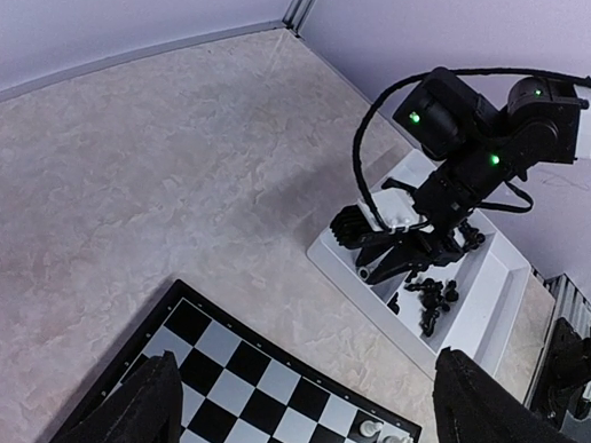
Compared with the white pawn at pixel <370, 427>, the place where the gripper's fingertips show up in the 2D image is higher.
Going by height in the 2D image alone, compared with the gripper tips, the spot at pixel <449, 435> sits lower.
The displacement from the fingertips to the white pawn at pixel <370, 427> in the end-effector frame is 6.3 centimeters right, 26.2 centimeters down and 12.3 centimeters forward.
